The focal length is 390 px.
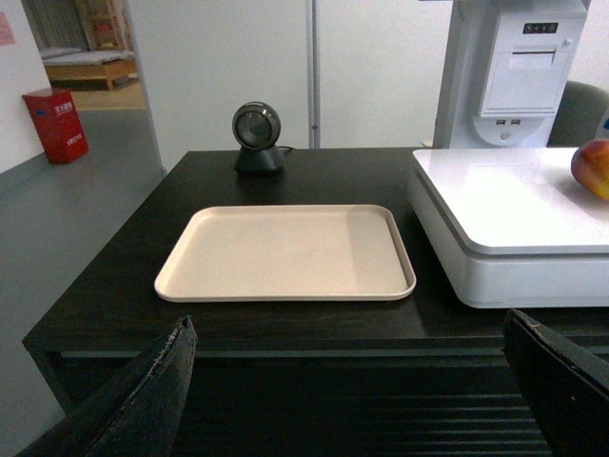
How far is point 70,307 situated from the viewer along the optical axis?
42.8cm

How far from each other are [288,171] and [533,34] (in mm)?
449

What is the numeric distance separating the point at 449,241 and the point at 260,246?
0.246 meters

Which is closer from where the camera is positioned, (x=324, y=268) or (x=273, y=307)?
(x=273, y=307)

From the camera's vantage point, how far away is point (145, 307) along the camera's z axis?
42.5cm

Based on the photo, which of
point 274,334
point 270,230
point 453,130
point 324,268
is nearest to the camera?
point 274,334

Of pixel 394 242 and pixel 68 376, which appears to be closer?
pixel 68 376

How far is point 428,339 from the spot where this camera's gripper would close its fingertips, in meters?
0.305

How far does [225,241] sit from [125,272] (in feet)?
0.438

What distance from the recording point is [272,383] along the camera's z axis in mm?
402

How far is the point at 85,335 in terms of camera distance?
390 mm

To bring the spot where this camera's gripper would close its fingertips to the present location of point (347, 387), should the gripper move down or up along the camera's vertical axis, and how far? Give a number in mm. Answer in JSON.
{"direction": "down", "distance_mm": 137}

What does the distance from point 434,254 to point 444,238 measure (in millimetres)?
63

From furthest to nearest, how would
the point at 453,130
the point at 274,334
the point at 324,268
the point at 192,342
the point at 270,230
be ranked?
the point at 453,130
the point at 270,230
the point at 324,268
the point at 274,334
the point at 192,342

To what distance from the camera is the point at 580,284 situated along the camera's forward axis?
1.203 feet

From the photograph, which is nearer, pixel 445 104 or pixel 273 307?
pixel 273 307

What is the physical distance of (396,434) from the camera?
43.5cm

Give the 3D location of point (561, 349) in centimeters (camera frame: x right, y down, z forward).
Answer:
(5.3, 2.4, 8.1)

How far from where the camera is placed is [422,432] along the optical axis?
1.425 feet

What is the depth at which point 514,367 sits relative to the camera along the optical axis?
0.095m

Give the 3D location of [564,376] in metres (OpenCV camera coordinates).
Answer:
(0.049, 0.028, 0.075)

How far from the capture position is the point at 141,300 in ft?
1.427

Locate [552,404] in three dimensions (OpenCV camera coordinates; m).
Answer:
(0.048, 0.034, 0.076)

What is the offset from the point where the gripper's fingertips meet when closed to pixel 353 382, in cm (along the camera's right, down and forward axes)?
(3.3, 13.0, 29.9)

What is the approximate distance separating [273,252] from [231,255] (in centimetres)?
5.5

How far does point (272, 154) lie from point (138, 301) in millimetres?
409

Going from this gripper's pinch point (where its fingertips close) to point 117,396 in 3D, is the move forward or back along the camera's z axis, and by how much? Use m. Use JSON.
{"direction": "back", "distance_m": 0.028}
